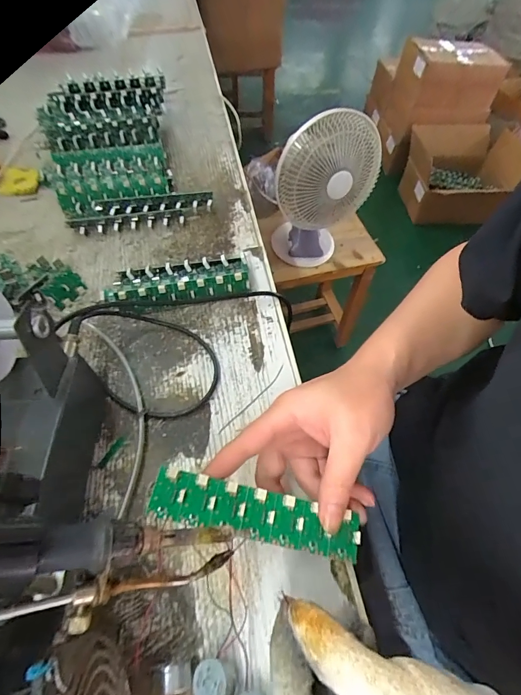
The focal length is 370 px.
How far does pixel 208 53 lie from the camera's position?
773mm

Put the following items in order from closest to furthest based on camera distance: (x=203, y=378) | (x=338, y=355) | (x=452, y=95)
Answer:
(x=203, y=378), (x=338, y=355), (x=452, y=95)

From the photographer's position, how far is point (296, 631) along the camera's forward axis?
0.616ft

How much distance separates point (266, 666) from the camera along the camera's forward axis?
23.6cm

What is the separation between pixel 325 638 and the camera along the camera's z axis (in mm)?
176

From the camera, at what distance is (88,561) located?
159mm

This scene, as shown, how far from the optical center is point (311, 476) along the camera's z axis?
0.27 meters

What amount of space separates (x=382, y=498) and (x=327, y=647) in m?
0.25

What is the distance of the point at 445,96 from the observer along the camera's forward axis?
1.35m

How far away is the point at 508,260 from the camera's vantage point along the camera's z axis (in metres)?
0.31

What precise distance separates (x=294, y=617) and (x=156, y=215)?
1.382ft

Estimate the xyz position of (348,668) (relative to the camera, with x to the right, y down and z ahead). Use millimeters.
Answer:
(40, 144, 166)

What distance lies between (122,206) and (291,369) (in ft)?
0.94

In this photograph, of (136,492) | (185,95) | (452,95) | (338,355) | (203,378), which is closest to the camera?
(136,492)

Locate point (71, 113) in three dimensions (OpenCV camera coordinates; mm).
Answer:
(-248, -306, 484)

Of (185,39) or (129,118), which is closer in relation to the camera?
(129,118)

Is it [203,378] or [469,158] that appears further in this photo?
[469,158]

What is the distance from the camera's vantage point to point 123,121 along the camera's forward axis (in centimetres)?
48.8

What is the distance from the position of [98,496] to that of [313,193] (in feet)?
1.93

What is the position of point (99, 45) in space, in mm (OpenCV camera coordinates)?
(-322, -603, 739)

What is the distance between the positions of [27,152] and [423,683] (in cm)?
67.1

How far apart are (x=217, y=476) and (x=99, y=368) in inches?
7.08

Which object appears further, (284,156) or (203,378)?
(284,156)
